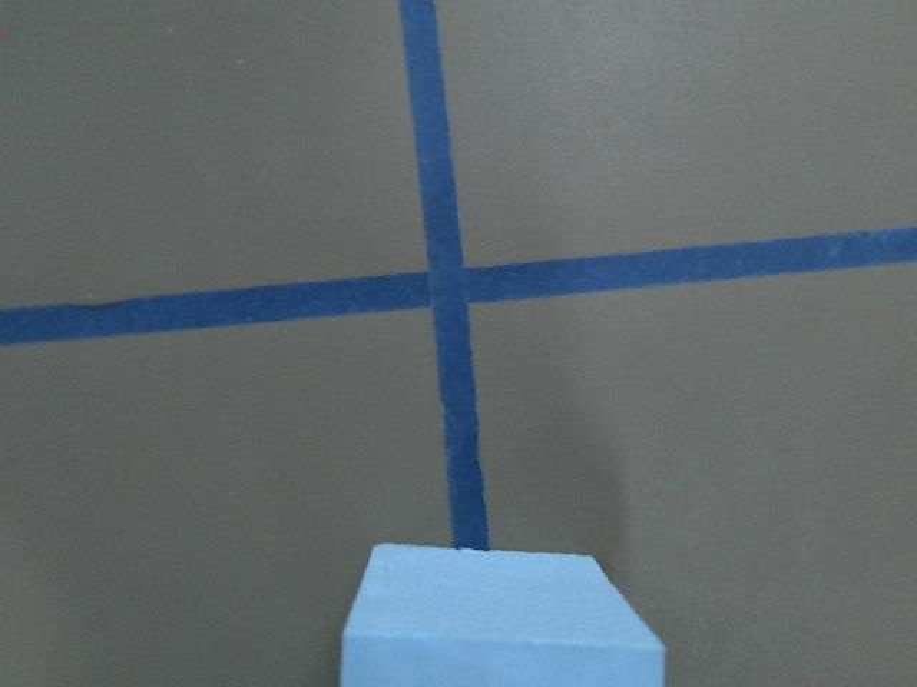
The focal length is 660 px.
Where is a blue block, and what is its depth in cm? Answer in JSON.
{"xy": [440, 616], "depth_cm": 12.7}
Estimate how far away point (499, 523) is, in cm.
18.1
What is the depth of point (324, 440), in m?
0.181
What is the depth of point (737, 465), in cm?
18.3
